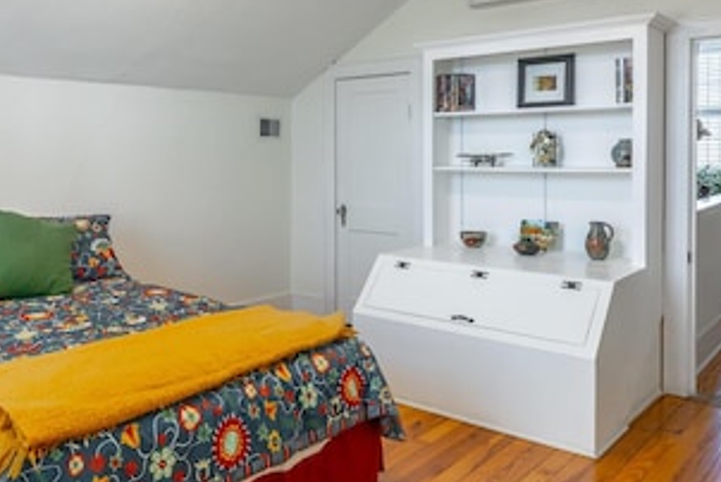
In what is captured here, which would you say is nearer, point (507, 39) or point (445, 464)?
point (445, 464)

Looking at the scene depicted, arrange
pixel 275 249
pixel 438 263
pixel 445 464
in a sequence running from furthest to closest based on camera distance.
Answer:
pixel 275 249
pixel 438 263
pixel 445 464

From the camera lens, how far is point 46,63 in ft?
11.8

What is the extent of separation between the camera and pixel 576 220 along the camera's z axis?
4238mm

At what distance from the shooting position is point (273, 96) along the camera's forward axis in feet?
17.0

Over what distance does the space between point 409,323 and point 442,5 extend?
2.12 m

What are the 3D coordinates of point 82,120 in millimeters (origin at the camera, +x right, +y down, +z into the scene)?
(-1625, -702, 3934)

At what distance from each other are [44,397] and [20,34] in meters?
2.26

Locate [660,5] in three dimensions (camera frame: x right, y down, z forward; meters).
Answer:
(1.50, -1.23, 3.96)

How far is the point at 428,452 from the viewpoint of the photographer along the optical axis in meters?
3.28

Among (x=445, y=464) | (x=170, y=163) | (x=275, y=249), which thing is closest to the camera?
(x=445, y=464)

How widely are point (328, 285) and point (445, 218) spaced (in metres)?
1.26

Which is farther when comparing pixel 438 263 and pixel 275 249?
pixel 275 249

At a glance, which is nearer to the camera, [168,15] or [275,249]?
[168,15]

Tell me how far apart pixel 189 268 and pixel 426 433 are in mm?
1995

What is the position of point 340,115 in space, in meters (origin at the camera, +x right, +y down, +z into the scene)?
(-0.17, -0.91, 5.19)

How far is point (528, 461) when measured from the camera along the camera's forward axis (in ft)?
10.7

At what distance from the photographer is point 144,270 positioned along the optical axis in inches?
174

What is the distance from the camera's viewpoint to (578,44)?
3.90 metres

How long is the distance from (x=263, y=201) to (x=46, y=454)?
3.68m

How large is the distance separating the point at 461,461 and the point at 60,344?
1732mm

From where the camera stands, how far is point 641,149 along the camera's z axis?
12.2ft

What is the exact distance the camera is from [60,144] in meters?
3.83
